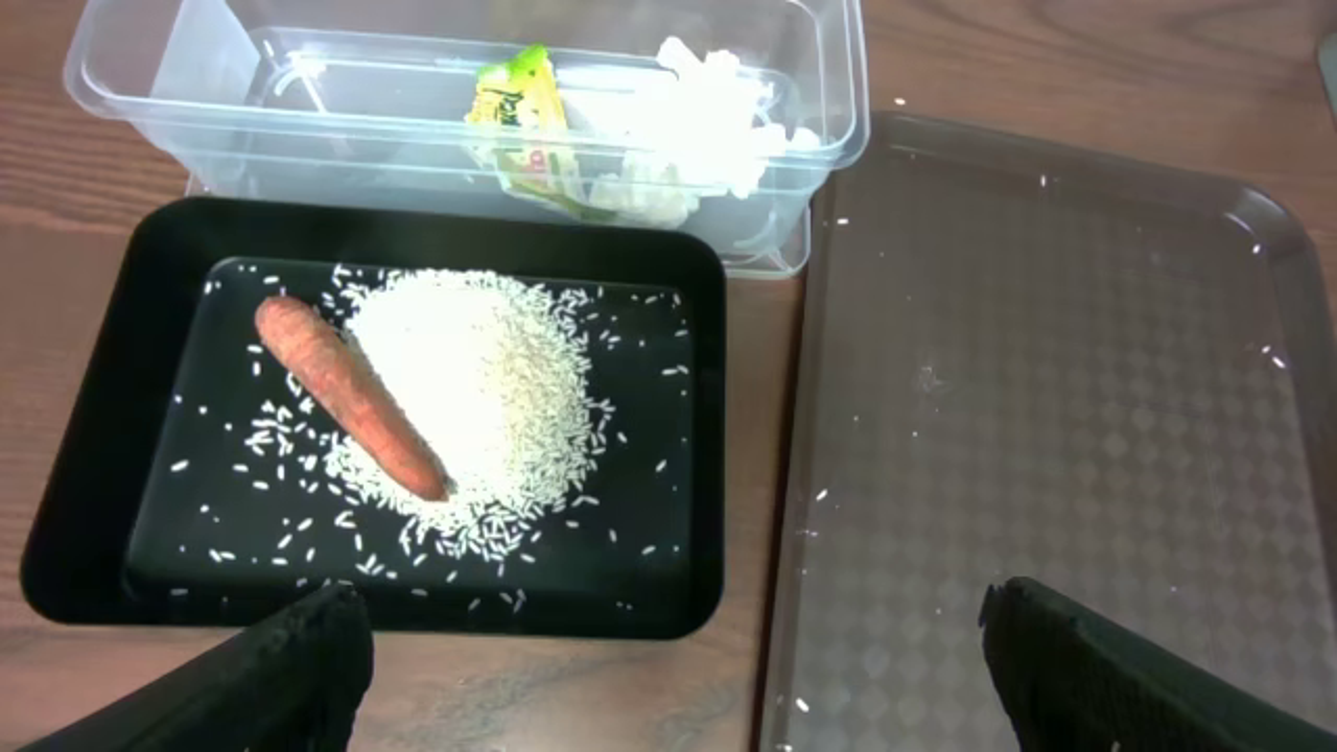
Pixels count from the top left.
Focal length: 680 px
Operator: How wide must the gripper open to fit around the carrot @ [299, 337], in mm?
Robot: 25 millimetres
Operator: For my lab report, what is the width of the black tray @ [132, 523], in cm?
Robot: 18.8 centimetres
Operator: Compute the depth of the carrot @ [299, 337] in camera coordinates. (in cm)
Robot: 31.0 centimetres
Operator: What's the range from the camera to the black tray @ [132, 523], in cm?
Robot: 29.9 centimetres
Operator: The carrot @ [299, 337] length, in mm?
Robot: 126 millimetres
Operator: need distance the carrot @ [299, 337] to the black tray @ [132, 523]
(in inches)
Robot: 4.3 inches
